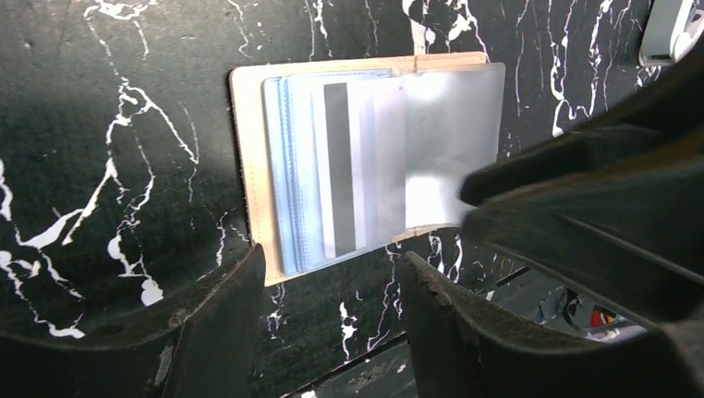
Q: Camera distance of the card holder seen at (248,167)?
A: About 17.6 centimetres
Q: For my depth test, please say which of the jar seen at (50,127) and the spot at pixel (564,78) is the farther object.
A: I'd need a view that shows the jar, and this one doesn't.
